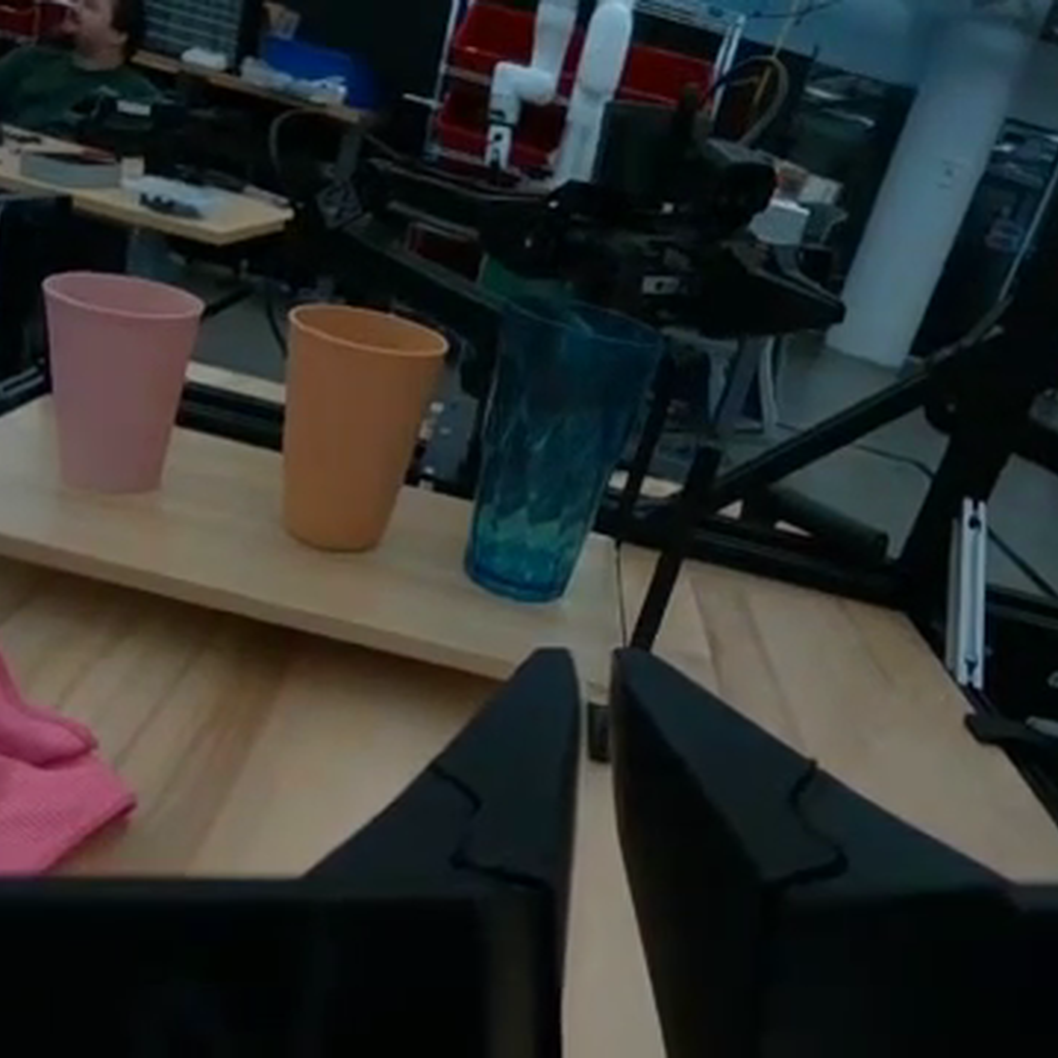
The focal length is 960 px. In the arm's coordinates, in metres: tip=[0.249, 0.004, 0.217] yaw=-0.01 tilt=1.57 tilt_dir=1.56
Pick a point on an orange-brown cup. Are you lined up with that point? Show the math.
Orange-brown cup: pixel (360, 354)
Where the gripper would land if it went straight down: below the picture
Error right in the picture ≈ -0.083 m
Error up in the picture ≈ 0.381 m
Picture right, in the arm's axes = (cos(yaw), sin(yaw)) = (cos(-0.01), sin(-0.01)) = (1.000, -0.010)
Picture up, in the arm's axes = (-sin(yaw), cos(yaw)) = (0.010, 1.000)
Move = error right × picture right + error up × picture up = -0.083 × (1.000, -0.010) + 0.381 × (0.010, 1.000) = (-0.079, 0.382) m
Goal = tip + move = (0.249, 0.004) + (-0.079, 0.382) = (0.170, 0.386) m
Length of the move = √((-0.079)² + 0.382²) = 0.390 m
Lined up (within 0.02 m)? 0.390 ≥ 0.02, so no
